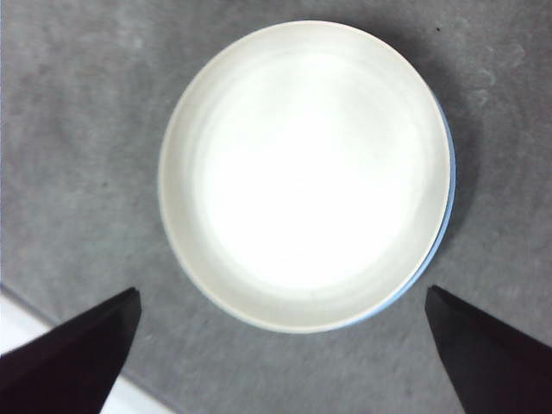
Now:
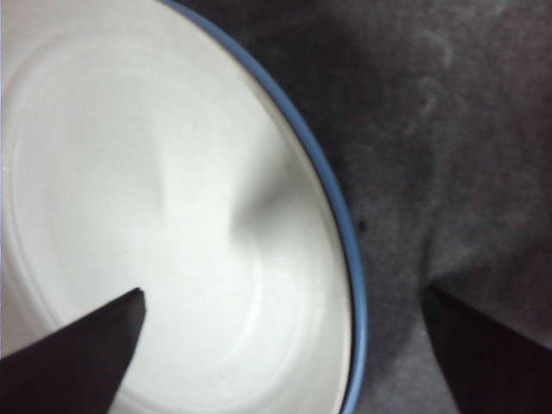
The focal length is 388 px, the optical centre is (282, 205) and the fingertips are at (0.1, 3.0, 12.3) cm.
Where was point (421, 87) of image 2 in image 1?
[479, 94]
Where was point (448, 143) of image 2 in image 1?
[491, 120]
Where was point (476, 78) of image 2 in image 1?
[505, 91]
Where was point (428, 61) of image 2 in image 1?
[483, 83]
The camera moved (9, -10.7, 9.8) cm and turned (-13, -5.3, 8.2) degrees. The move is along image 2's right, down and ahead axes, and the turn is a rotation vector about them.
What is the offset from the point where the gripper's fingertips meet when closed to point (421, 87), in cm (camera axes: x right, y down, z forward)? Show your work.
Same point in image 1: (479, 94)
Lens distortion: small
Corrected for the turn = (479, 94) rotated by (13, 5.3, -8.2) degrees = (524, -55)
Shift in y = -55 - 87 = -142 px
Pixels from centre = -55 - 205 = -260 px
Depth = (focal length * move down - pixels from centre * move ahead) / shift = (388 * (-10.7) - (-260) * 9.8) / (-142) = (-4151.6 - (-2548)) / (-142) = -1603.6 / (-142) = 11.3 cm
Right of the camera = (x - centre x) * depth / focal length = (421 - 282) * 11.3 / 388 = 4.0 cm
Down from the camera = (y - centre y) * depth / focal length = (87 - 205) * 11.3 / 388 = -3.4 cm
Offset = (right, down, depth) - fingertips = (4.0, -3.4, 11.3) - (0.1, 3.0, 12.3) = (3.9, -6.4, -1.0) cm
Between the fingers? no
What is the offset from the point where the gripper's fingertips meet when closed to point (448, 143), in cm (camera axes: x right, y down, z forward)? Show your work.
Same point in image 1: (491, 120)
Lens distortion: small
Corrected for the turn = (491, 120) rotated by (13, 5.3, -8.2) degrees = (539, -25)
Shift in y = -25 - 143 = -168 px
Pixels from centre = -25 - 205 = -230 px
Depth = (focal length * move down - pixels from centre * move ahead) / shift = (388 * (-10.7) - (-230) * 9.8) / (-168) = (-4151.6 - (-2254)) / (-168) = -1897.6 / (-168) = 11.3 cm
Right of the camera = (x - centre x) * depth / focal length = (448 - 282) * 11.3 / 388 = 4.8 cm
Down from the camera = (y - centre y) * depth / focal length = (143 - 205) * 11.3 / 388 = -1.8 cm
Offset = (right, down, depth) - fingertips = (4.8, -1.8, 11.3) - (0.1, 3.0, 12.3) = (4.7, -4.8, -1.0) cm
Between the fingers? no
